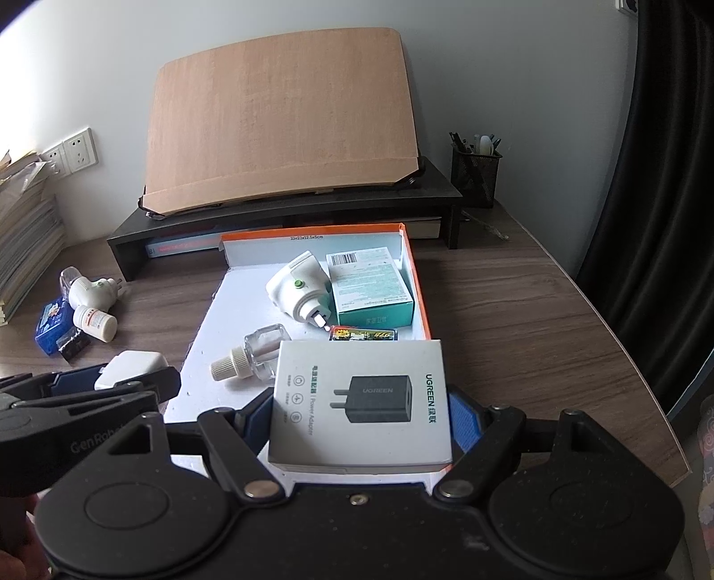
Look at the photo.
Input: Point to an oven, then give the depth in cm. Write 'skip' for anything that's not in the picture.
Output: skip
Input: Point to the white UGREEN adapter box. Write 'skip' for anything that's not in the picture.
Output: column 361, row 408
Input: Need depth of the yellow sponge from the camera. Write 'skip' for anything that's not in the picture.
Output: skip
